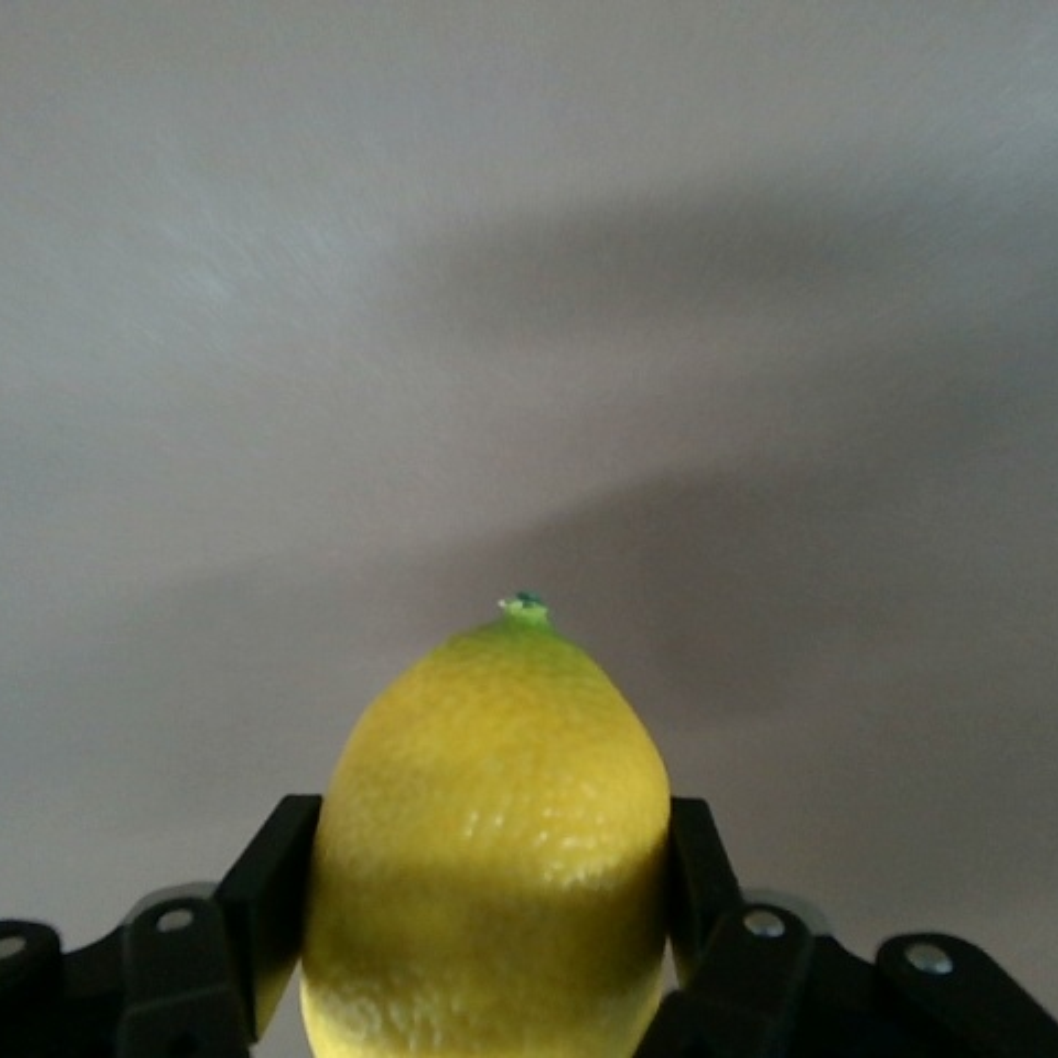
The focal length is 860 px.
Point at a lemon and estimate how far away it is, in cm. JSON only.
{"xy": [483, 902], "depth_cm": 11.4}
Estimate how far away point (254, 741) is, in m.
0.29
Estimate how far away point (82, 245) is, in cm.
24.0
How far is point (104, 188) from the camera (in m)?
0.24
